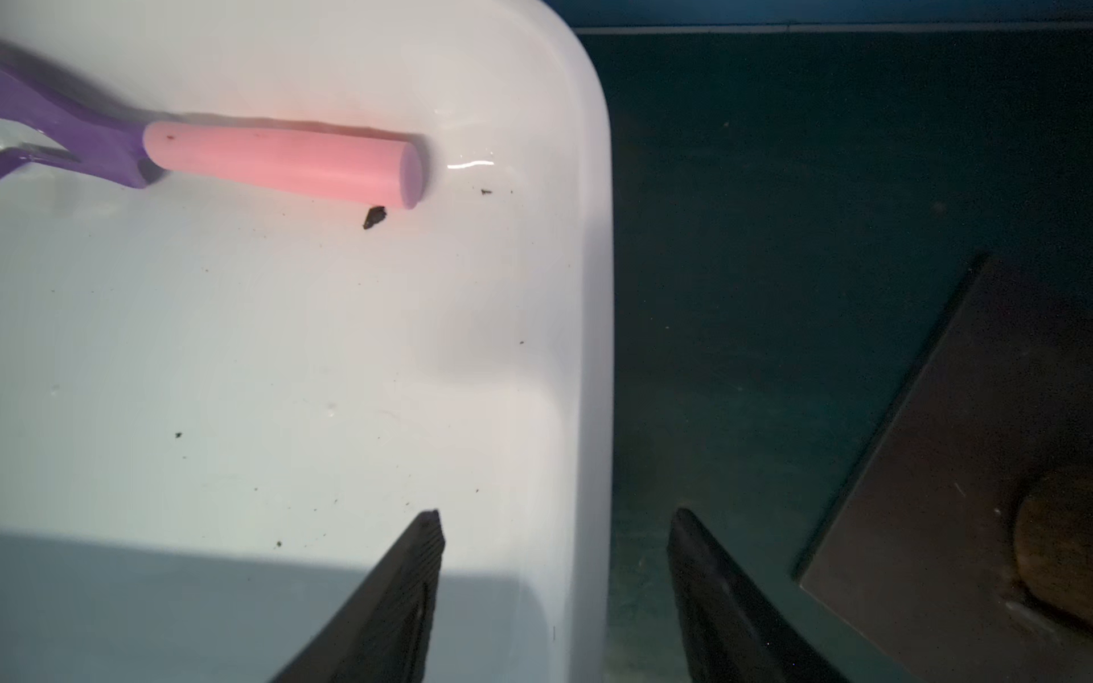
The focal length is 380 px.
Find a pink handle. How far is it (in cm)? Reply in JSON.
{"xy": [320, 164], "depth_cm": 14.9}
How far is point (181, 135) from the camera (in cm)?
15.1
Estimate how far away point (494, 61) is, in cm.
11.9
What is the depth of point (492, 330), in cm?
16.1
